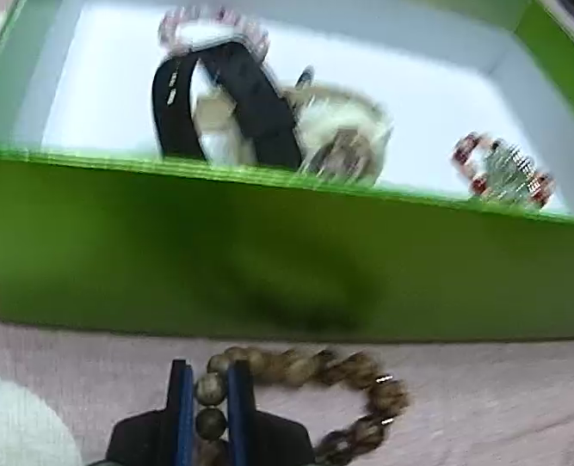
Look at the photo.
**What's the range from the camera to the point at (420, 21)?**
That's 0.304 m.

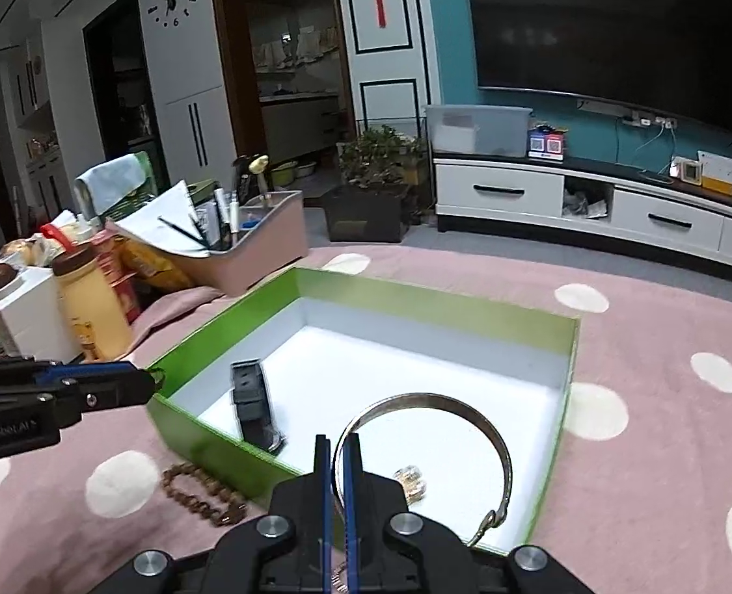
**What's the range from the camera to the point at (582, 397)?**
That's 0.302 m.

